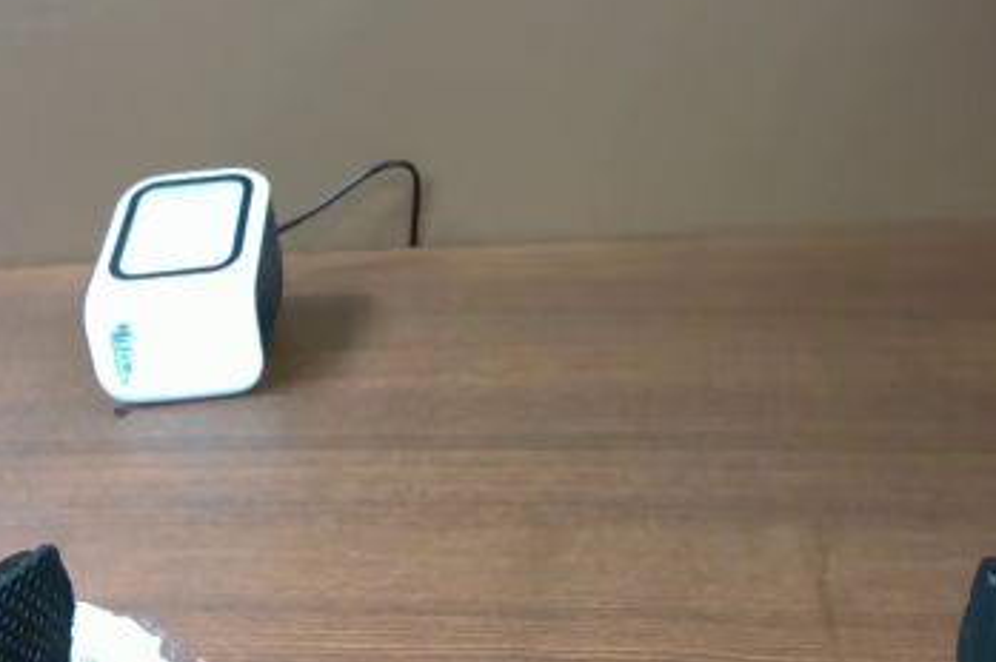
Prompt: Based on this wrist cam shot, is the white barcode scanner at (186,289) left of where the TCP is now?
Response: Yes.

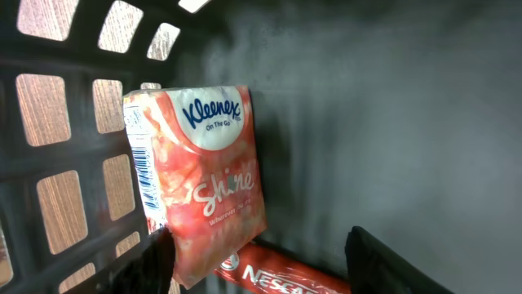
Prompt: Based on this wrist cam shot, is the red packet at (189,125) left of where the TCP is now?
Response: Yes.

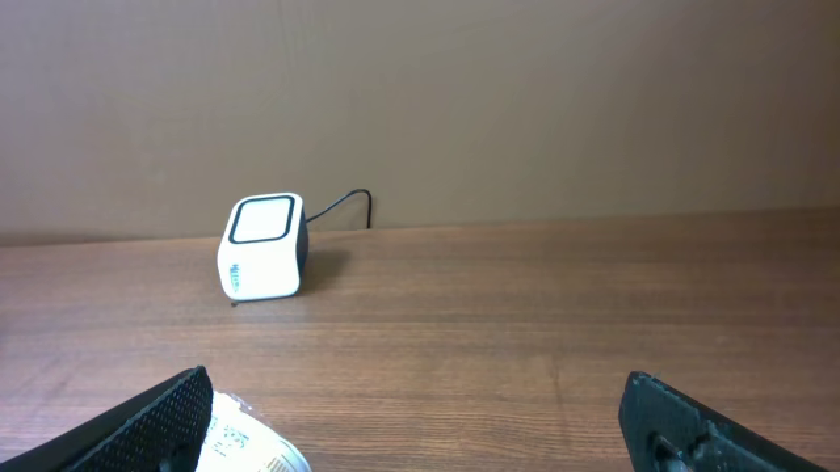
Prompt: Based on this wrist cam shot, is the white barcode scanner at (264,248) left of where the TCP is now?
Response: Yes.

